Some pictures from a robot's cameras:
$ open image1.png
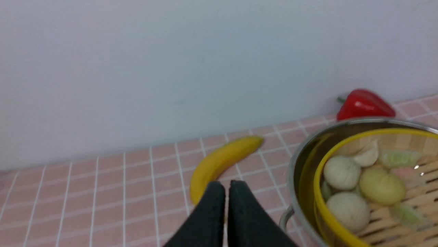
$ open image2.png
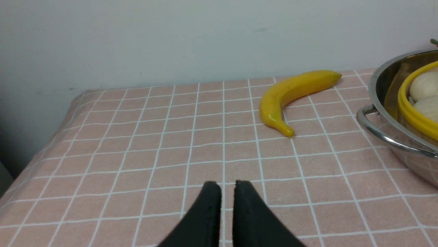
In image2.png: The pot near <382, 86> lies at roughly 15 in from the camera.
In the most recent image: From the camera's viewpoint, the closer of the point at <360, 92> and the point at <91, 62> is the point at <360, 92>.
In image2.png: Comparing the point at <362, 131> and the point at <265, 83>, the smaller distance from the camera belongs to the point at <362, 131>.
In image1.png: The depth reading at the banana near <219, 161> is 20 in.
